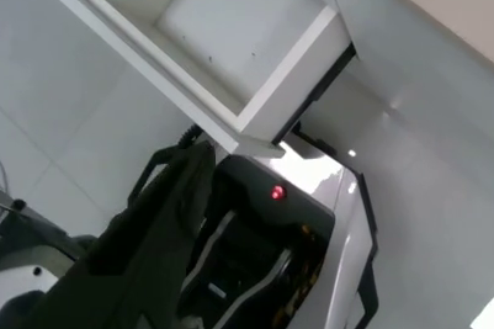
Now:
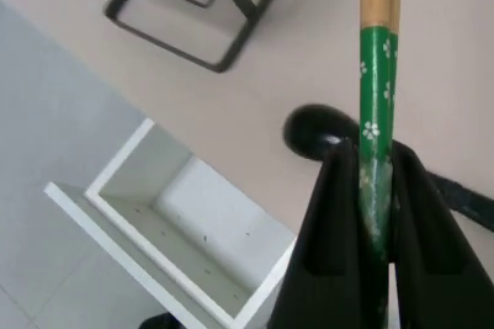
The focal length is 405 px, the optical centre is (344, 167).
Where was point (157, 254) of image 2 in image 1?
[160, 56]
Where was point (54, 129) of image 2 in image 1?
out of view
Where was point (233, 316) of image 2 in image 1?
[237, 118]
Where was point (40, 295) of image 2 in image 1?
[58, 139]
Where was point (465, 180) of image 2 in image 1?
out of view
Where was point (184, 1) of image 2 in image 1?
out of view
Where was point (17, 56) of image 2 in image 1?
out of view
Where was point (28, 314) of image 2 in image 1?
[50, 156]
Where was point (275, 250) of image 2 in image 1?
[281, 70]
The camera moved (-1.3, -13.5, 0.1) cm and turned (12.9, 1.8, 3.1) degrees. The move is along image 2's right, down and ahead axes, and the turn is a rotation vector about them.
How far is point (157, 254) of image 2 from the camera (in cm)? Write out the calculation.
In image 1: (160, 56)
Lens distortion: small
Corrected for the turn = (160, 56) rotated by (-12.9, -1.8, -3.1) degrees = (147, 159)
Disparity in y = 159 - 254 = -95 px
Pixels from centre = 159 - 167 = -8 px
Depth = (focal length * move down - pixels from centre * move ahead) / disparity = (405 * (-13.5) - (-8) * 0.1) / (-95) = (-5467.5 - (-0.8)) / (-95) = -5466.7 / (-95) = 57.5 cm
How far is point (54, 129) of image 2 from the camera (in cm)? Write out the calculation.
In image 1: out of view, so can't triangulate
Depth by eye ≈ 118.9 cm
